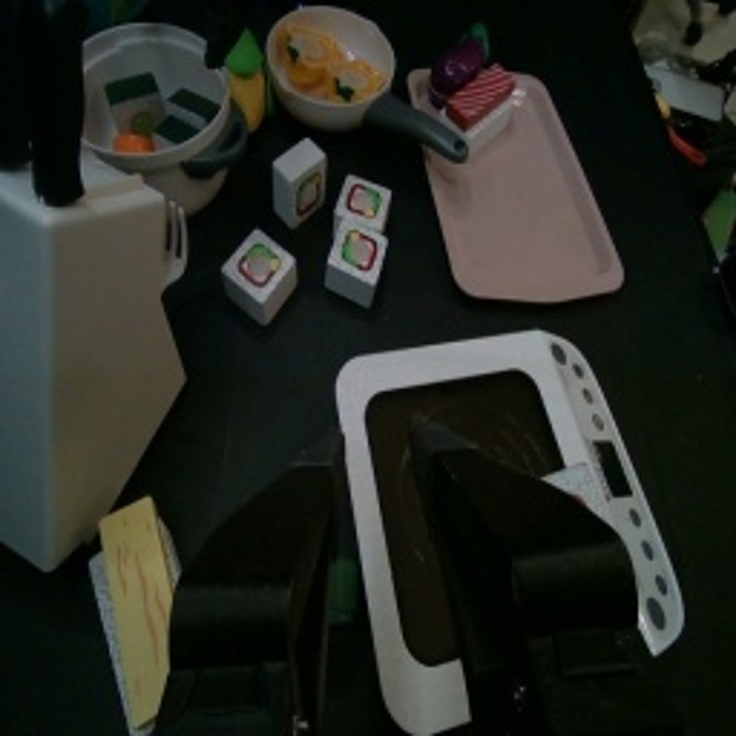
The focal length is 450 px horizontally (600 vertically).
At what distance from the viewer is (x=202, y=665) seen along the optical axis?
0.07 m

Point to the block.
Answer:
(76,349)

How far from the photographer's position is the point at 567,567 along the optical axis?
7.2 centimetres

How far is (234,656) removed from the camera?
0.07m

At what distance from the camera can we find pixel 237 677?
0.07 metres

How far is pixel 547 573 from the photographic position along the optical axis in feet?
0.24

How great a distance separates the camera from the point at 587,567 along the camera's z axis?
0.237ft

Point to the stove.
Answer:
(596, 435)

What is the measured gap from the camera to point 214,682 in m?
0.07
